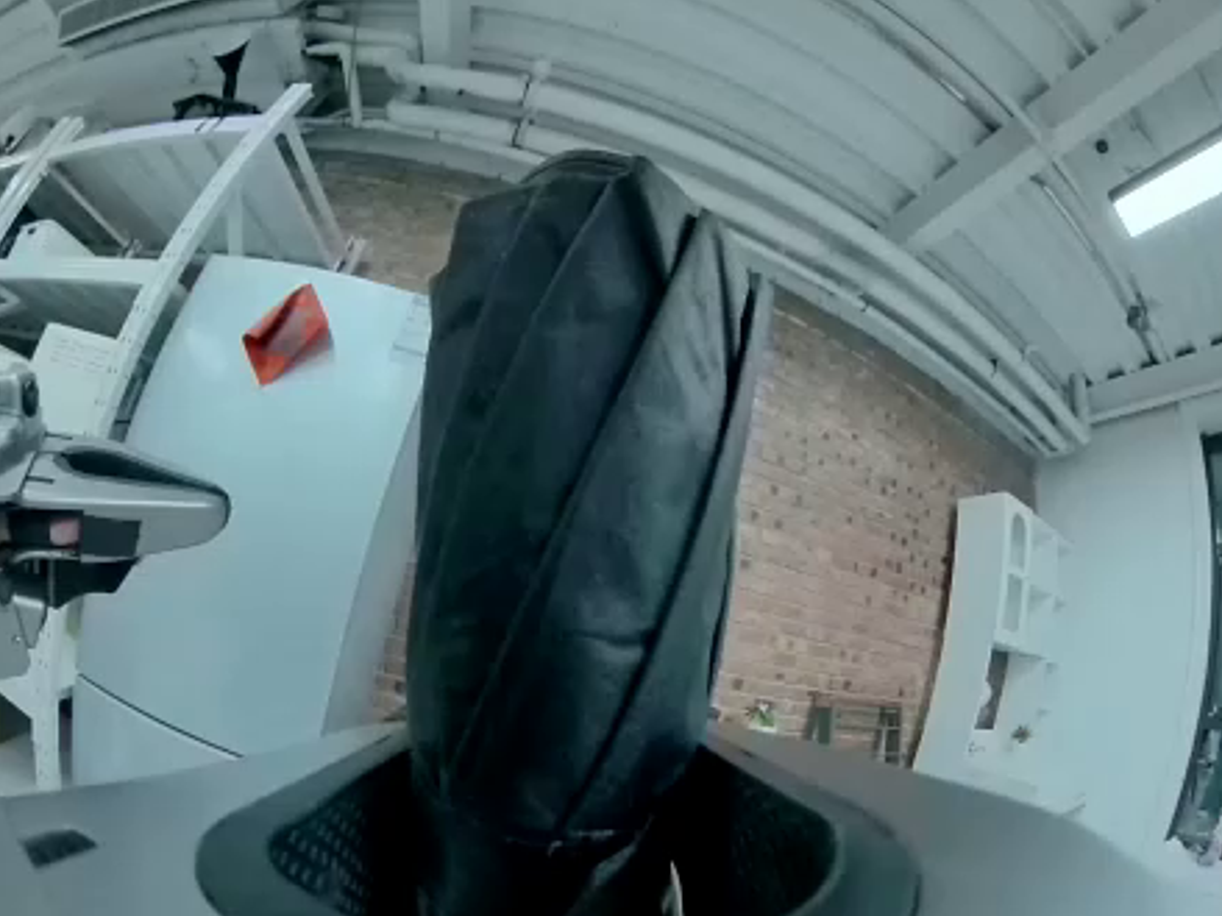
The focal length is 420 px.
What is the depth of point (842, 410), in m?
1.504
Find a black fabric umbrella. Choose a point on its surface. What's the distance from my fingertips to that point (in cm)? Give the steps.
Where the fingertips would meet: pixel (525, 721), depth: about 10.7 cm
Black fabric umbrella: pixel (597, 313), depth: about 7.0 cm
Ahead = object depth - fingertip depth = 7.0 - 10.7 = -3.7 cm
Right of the fingertips: about 1.5 cm
Down from the fingertips: about -9.0 cm
Distance = sqrt(ahead^2 + right^2 + down^2) = sqrt((-3.7)^2 + 1.5^2 + (-9.0)^2) = 9.8 cm
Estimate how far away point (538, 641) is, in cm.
7.2
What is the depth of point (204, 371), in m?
0.591
